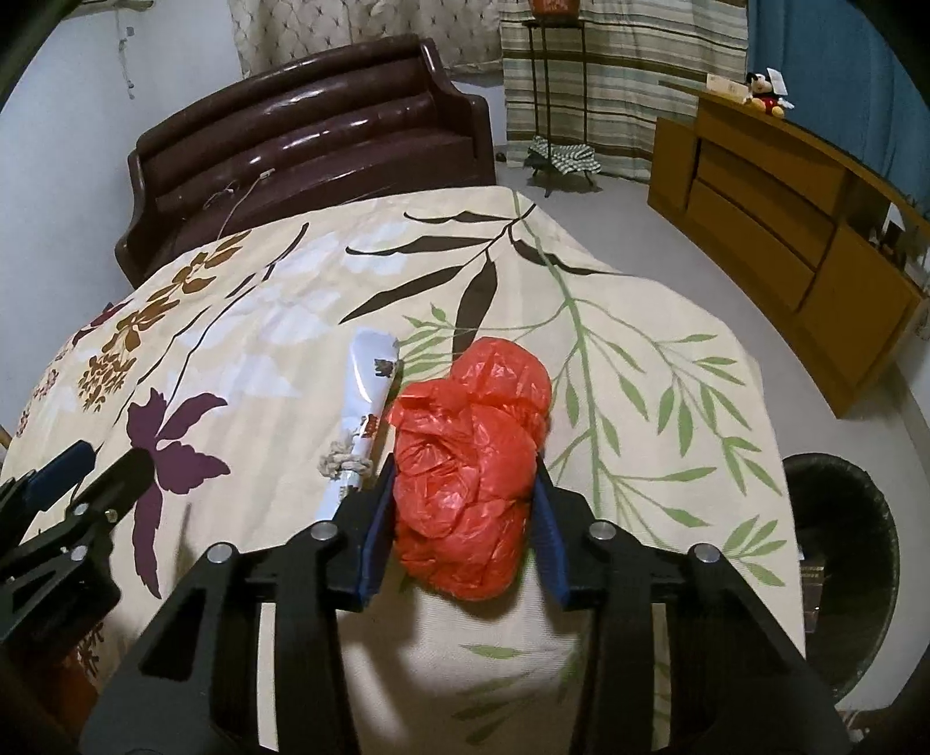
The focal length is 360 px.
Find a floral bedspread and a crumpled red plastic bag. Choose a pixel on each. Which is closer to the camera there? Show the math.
Floral bedspread: at (262, 349), depth ~ 19.1 cm
Crumpled red plastic bag: at (474, 471), depth ~ 9.0 cm
Depths: 9.0 < 19.1
Closer: crumpled red plastic bag
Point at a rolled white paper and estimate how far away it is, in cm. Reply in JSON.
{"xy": [367, 407], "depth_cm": 13.7}
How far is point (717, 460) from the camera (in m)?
0.12
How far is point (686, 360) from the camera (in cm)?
15.1
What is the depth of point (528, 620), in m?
0.10
